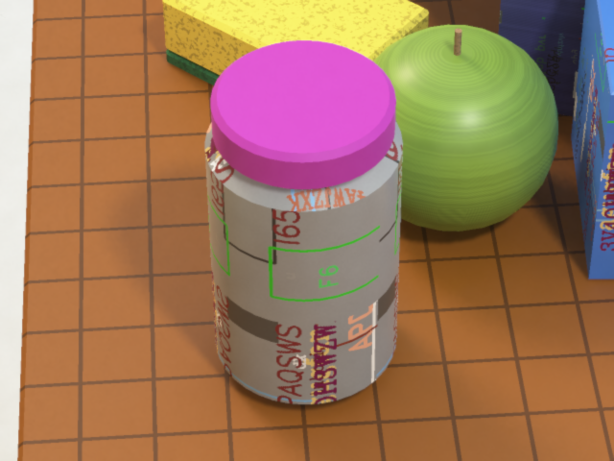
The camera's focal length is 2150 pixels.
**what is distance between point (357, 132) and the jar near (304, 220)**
Roughly 32 mm.

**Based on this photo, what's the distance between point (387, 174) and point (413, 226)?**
Roughly 123 mm.

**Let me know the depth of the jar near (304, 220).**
Roughly 658 mm.

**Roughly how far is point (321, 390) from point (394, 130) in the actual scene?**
Roughly 98 mm.

